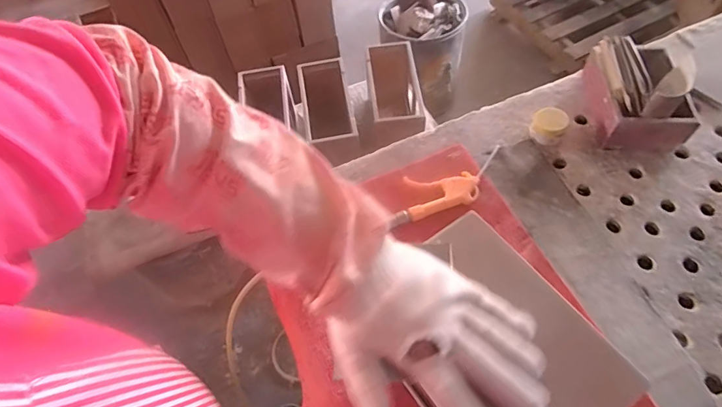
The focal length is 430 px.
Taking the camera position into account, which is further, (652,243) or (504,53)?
(504,53)

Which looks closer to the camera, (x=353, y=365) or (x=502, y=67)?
(x=353, y=365)

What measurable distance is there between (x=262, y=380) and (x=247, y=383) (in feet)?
0.146

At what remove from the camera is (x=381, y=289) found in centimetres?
33.3

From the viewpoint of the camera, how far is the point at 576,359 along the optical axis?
0.340 m

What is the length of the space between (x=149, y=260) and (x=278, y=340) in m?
0.470

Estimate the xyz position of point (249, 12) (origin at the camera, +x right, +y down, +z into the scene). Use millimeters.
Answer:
(-344, -587, 1345)

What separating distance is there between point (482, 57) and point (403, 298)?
1891 millimetres

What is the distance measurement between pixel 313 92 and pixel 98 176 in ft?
2.982

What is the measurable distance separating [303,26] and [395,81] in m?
0.449

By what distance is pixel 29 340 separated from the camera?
175mm

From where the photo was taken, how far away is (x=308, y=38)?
1491mm

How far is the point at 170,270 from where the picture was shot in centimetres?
120.8

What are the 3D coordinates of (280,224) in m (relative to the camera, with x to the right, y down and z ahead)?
(-0.058, 0.015, 0.313)

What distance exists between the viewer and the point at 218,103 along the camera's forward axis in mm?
308

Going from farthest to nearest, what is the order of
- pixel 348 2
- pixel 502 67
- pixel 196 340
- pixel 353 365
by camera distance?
pixel 348 2 → pixel 502 67 → pixel 196 340 → pixel 353 365

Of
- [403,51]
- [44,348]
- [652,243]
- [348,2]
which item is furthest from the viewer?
[348,2]

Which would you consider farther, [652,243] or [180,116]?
[652,243]

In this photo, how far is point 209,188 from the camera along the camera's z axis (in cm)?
29.5

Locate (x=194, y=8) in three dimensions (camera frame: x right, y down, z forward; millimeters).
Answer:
(-495, -576, 1291)

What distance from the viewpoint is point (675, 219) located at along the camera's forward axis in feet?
2.313

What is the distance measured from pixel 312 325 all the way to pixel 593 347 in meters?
0.403

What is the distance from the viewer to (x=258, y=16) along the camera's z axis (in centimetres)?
136.5
